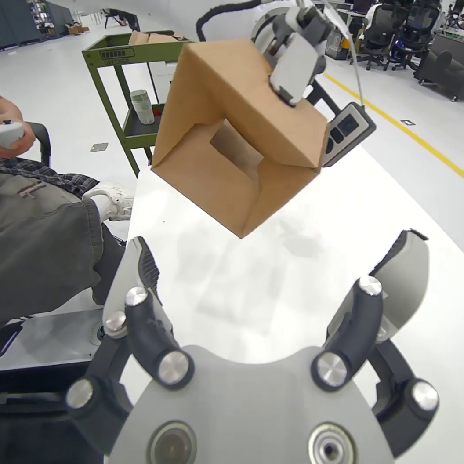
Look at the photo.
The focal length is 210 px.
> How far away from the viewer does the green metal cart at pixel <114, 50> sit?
23.7 in
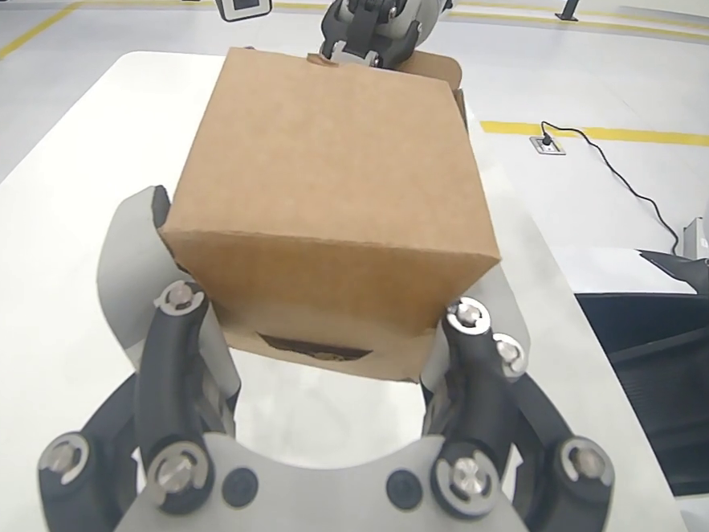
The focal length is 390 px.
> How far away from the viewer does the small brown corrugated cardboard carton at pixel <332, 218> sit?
3.4 in
